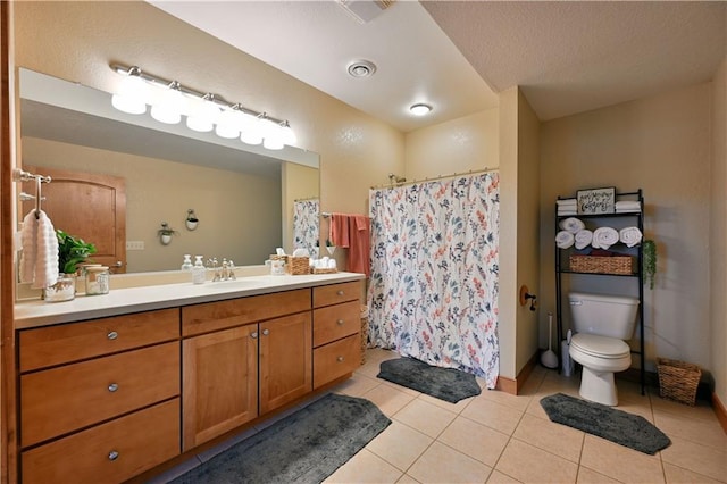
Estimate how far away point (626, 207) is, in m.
2.252
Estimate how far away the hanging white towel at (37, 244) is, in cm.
115.8
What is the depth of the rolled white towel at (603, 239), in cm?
231.2
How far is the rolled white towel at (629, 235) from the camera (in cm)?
220.7
